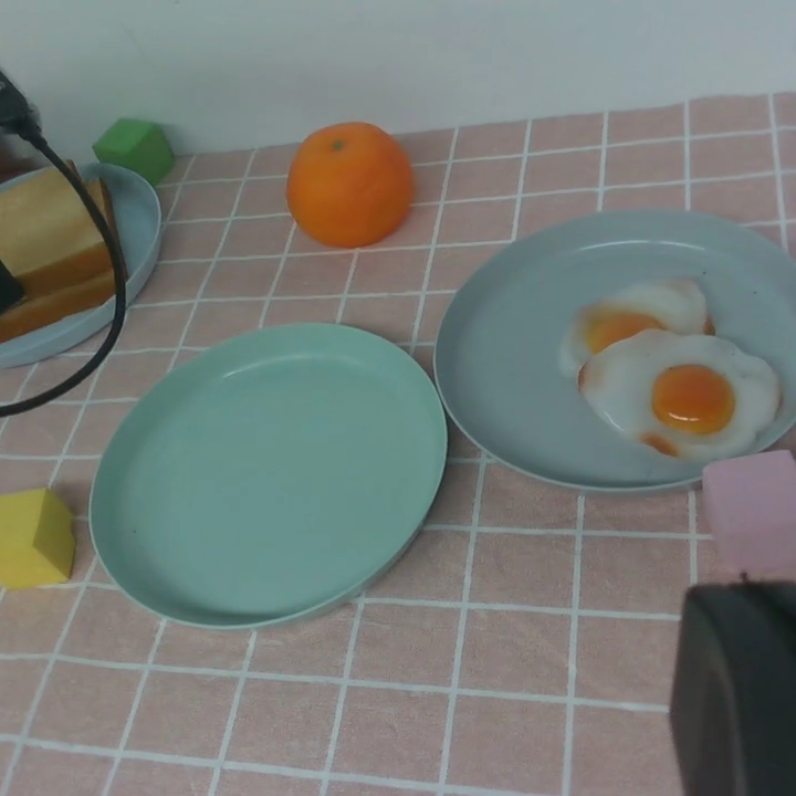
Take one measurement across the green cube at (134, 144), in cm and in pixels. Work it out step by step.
Real size ~ 5.1 cm
Endpoints: (105, 131), (174, 162)
Size in pixels = sqrt((174 - 105)**2 + (162 - 131)**2) = 76 px
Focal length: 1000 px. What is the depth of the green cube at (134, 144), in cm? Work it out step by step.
Depth = focal length * real size / size in pixels = 1000 * 5.1 / 76 = 67.1 cm
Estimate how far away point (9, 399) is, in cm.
61.0
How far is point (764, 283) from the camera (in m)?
0.507
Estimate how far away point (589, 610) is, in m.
0.428
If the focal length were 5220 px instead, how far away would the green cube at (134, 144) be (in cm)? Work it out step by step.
Depth = focal length * real size / size in pixels = 5220 * 5.1 / 76 = 350.3 cm
